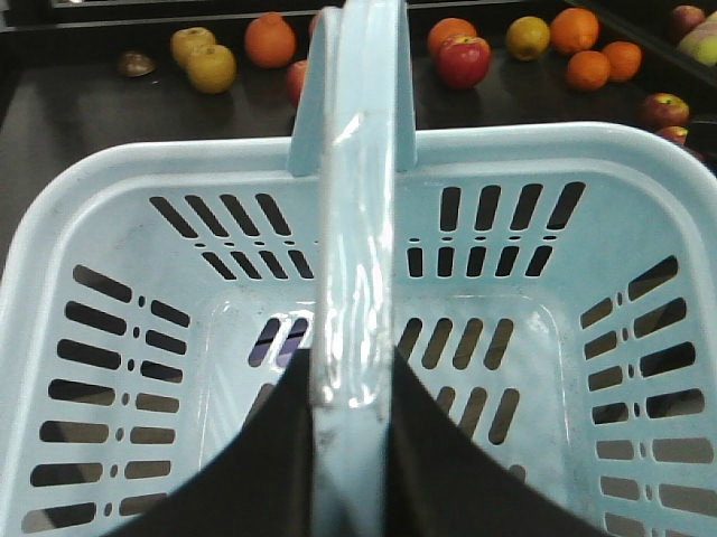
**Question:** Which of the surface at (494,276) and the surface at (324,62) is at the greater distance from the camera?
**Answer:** the surface at (494,276)

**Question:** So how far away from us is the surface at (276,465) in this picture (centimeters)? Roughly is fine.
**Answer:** 7 centimetres

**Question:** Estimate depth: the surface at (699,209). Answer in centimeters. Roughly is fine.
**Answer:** 20 centimetres

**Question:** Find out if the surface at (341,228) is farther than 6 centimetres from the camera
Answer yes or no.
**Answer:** yes

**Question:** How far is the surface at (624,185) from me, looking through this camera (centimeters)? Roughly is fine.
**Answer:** 22 centimetres

